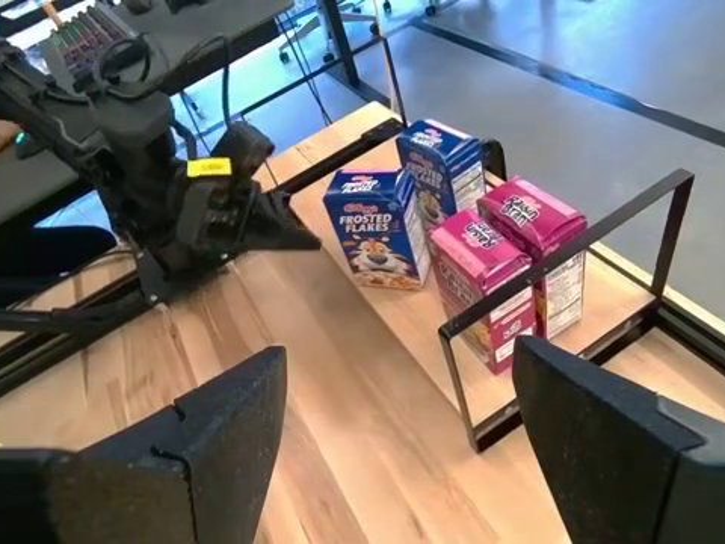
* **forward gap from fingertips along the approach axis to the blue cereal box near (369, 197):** 323 mm
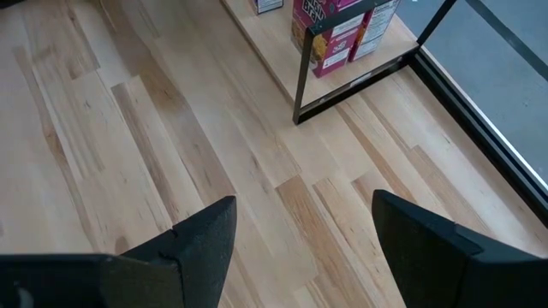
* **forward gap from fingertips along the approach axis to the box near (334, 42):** 227 mm
